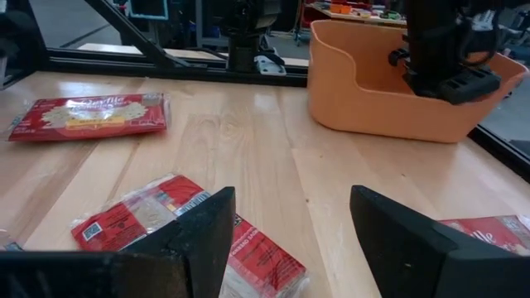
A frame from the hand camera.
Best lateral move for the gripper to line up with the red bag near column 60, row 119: left.
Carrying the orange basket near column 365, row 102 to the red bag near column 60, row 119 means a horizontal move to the left in the frame.
